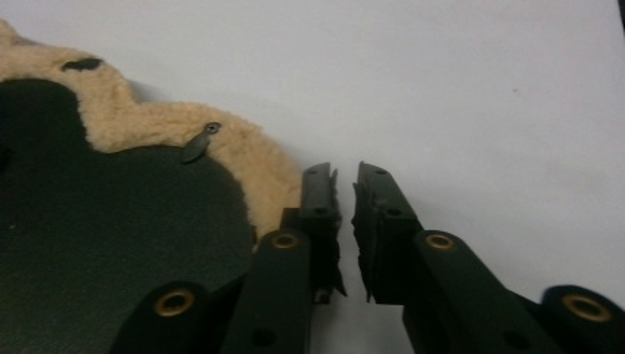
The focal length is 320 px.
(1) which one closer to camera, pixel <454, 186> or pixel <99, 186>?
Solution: pixel <99, 186>
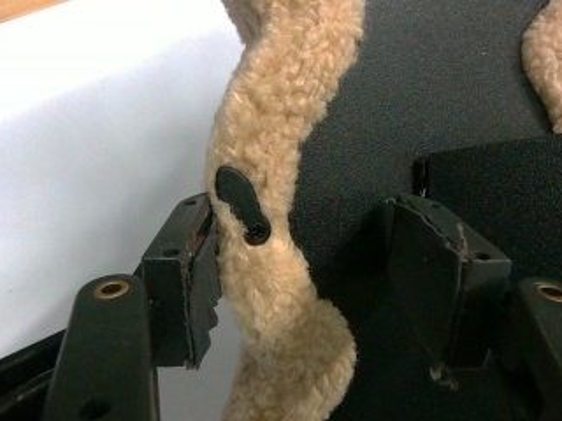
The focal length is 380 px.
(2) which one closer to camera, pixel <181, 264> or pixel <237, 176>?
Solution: pixel <181, 264>
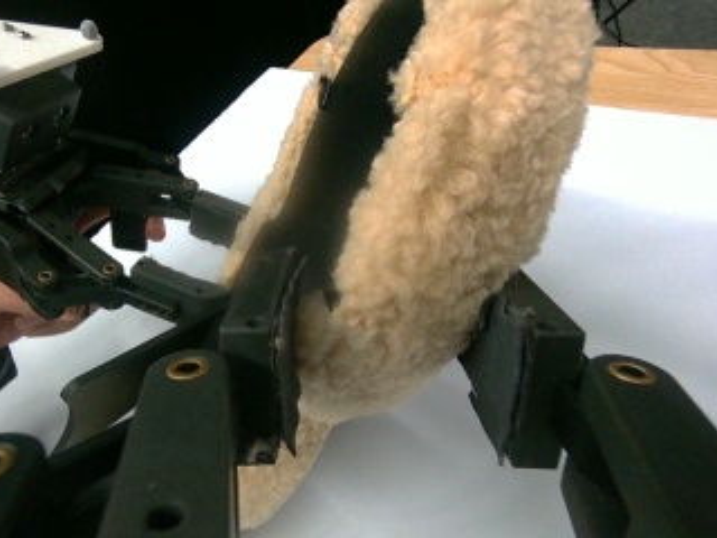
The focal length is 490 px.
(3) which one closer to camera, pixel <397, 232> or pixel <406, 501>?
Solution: pixel <397, 232>
